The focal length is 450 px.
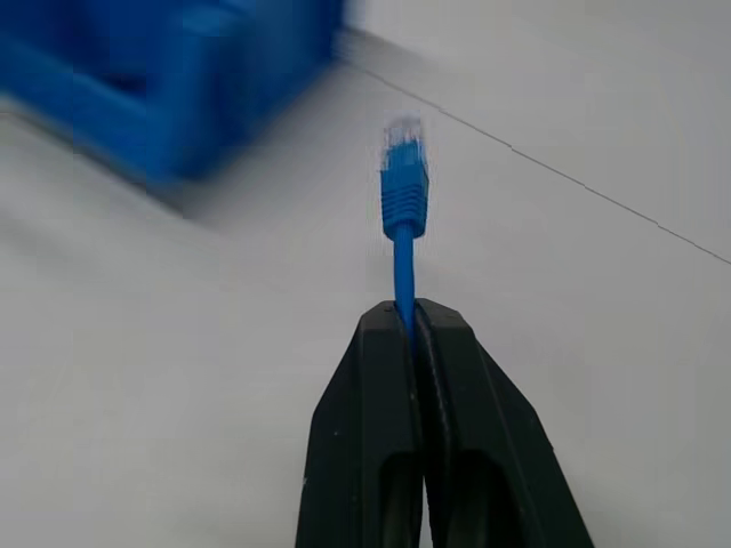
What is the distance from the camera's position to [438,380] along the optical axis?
0.220 ft

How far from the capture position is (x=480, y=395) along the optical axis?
2.52 inches

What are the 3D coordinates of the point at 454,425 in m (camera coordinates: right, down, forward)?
(0.013, 0.020, 0.061)

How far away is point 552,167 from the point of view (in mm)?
258

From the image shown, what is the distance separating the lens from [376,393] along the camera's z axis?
0.064m

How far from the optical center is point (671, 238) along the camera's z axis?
0.241m

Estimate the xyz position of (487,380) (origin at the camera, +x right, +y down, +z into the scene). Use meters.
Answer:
(0.019, 0.016, 0.067)

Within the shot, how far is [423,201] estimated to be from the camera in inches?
4.42

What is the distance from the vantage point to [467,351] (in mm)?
71

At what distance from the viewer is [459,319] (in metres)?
0.080

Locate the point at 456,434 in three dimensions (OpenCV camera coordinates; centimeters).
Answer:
(1.3, 2.1, 5.9)

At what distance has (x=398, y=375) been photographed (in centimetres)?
6.7
